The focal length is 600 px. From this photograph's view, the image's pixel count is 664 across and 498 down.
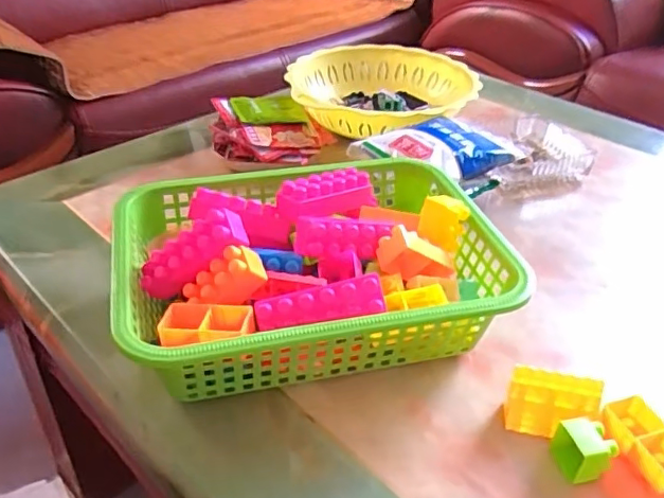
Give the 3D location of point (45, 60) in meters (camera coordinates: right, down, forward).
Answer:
(-0.494, -0.324, 1.016)

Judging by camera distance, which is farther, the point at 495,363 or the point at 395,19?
the point at 395,19

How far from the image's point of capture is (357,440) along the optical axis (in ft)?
1.375

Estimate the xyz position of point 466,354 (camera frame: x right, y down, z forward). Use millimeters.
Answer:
(106, 83, 484)

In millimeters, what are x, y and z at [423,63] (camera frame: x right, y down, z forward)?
(132, -271, 890)

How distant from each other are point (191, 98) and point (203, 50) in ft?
0.465

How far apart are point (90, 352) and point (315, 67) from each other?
1.766ft

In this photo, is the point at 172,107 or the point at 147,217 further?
the point at 172,107

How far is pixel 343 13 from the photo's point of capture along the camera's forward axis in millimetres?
1558

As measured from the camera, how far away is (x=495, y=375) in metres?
0.474

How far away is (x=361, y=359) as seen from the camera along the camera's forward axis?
44.6 cm

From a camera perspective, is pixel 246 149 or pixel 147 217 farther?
pixel 246 149

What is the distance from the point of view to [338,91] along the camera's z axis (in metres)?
0.874

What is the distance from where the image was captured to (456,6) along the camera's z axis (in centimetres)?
149.8

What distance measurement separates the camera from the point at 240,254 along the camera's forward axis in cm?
44.0

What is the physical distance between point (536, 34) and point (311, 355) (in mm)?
1239

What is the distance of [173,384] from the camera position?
0.418 m

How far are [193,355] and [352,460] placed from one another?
0.129m

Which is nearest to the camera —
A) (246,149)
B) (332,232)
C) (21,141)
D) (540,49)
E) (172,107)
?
(332,232)

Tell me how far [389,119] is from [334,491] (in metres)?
0.448

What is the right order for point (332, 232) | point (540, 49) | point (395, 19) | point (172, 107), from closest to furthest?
1. point (332, 232)
2. point (172, 107)
3. point (540, 49)
4. point (395, 19)

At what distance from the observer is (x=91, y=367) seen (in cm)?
47.3
